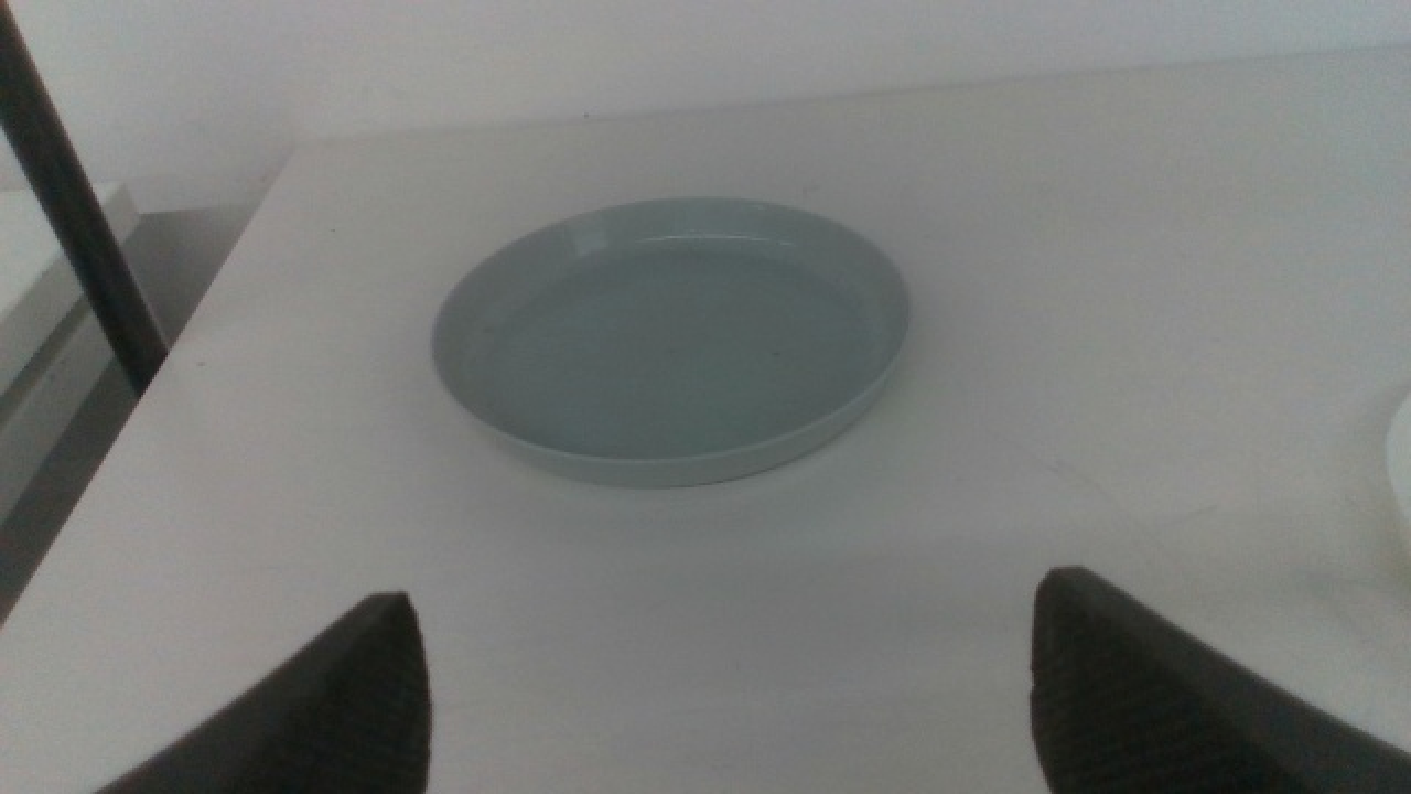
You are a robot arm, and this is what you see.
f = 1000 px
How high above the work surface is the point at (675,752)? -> 0.0 centimeters
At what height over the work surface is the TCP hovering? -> 12.5 centimeters
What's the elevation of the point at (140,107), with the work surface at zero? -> 3.5 centimeters
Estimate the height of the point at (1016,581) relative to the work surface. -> 0.0 centimeters
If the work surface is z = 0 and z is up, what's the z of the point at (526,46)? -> 5.0 centimeters
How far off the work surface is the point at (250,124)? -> 1.9 centimeters
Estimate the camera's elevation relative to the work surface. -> 22.1 centimeters
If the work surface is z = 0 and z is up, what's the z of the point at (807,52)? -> 3.6 centimeters
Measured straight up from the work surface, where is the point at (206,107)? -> 3.1 centimeters
